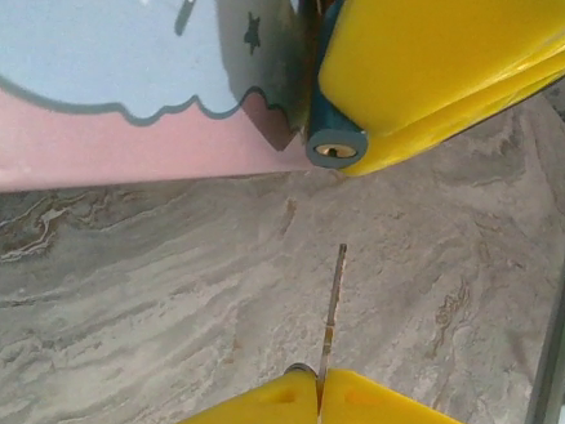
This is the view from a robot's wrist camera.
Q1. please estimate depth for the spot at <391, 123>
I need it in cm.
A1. ~8.3cm.

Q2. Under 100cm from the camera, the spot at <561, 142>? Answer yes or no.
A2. Yes.

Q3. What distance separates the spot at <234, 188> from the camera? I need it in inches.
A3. ~10.1in.

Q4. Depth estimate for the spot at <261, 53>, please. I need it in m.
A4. ~0.083m.

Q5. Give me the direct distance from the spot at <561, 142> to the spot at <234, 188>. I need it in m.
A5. ~0.464m.

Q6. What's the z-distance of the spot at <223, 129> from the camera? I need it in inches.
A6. ~3.1in.

